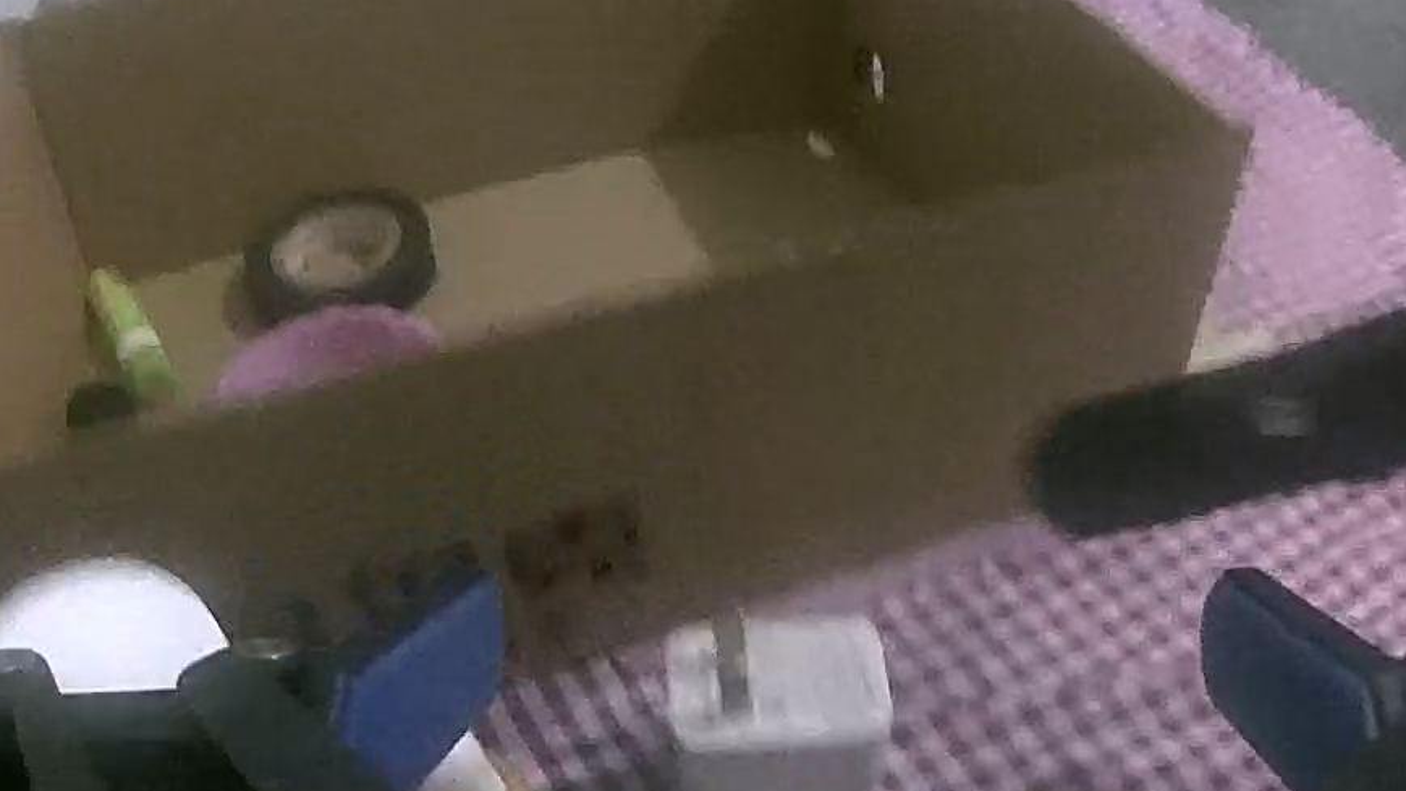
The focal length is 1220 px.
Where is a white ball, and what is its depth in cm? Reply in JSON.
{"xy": [94, 626], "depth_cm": 16.4}
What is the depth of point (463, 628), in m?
0.126
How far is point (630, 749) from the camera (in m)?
0.274
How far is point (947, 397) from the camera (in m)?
0.288
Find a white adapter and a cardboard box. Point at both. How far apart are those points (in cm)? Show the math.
White adapter: at (782, 728), depth ~ 23.8 cm
Cardboard box: at (584, 445), depth ~ 24.5 cm
Difference in the image plane ~ 7.0 cm
Depth difference = 24.5 - 23.8 = 0.7 cm
Distance = sqrt(difference in the image plane**2 + depth difference**2) = sqrt(7.0**2 + 0.7**2) = 7.0 cm
